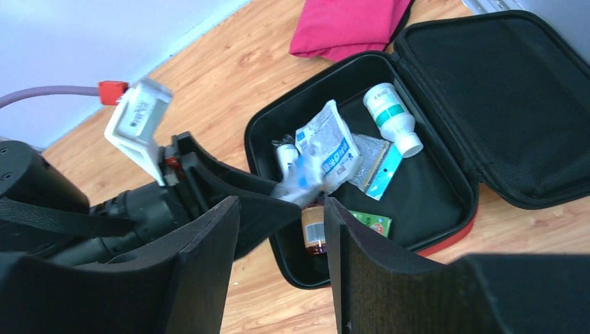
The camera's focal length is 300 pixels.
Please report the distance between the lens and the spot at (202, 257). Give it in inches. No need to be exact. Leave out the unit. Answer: 4
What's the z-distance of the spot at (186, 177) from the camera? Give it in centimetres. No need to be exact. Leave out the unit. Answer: 22
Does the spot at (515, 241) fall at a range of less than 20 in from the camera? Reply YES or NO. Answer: YES
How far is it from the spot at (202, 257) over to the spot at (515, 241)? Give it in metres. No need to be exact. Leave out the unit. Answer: 0.36
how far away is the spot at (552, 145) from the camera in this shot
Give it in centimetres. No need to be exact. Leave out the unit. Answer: 29
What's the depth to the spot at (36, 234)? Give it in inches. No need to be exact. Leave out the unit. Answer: 7
